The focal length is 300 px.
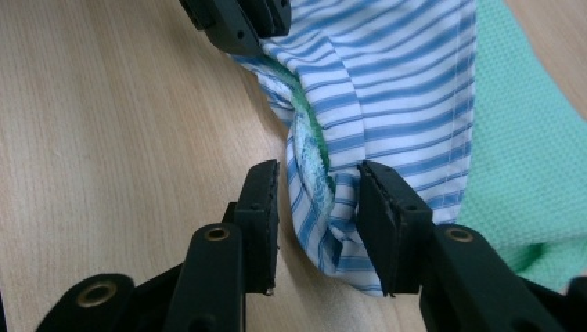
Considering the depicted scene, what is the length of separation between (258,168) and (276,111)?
4.9 cm

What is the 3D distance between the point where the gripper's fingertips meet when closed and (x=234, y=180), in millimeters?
36

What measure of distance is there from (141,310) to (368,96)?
0.363 ft

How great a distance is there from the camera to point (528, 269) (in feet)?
0.382

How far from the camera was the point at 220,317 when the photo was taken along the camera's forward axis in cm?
4.6

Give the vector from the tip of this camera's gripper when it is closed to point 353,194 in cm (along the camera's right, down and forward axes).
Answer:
(1.0, 0.3, -1.6)

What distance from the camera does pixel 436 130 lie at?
0.127m

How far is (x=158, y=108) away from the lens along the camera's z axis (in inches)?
5.23

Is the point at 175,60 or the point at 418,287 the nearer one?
the point at 418,287

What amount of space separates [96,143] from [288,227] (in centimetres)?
8.7

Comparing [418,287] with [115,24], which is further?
[115,24]

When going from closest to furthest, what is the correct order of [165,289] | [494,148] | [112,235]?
[165,289], [112,235], [494,148]

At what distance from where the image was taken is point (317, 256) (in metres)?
0.092

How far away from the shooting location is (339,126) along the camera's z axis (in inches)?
3.91

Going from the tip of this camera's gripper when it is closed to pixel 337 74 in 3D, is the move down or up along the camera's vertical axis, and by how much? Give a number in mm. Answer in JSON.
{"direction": "up", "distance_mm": 40}

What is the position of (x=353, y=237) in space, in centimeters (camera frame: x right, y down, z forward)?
(1.9, 2.2, 9.4)

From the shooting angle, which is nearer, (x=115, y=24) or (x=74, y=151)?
(x=74, y=151)

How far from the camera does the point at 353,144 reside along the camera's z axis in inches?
3.86

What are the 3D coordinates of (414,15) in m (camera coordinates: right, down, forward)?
(0.056, -0.069, 0.137)

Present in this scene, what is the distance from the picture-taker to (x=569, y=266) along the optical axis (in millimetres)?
128

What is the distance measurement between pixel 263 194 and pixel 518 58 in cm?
15.2

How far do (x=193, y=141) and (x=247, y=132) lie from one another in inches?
0.93

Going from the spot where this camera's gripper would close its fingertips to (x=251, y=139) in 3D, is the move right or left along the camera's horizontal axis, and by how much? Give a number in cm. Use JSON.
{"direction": "left", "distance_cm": 2.7}

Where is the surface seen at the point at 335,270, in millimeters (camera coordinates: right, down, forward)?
(13, 32, 91)

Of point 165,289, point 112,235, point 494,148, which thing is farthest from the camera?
point 494,148

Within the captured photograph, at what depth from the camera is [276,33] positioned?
0.418ft

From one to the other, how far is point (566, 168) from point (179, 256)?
0.171 m
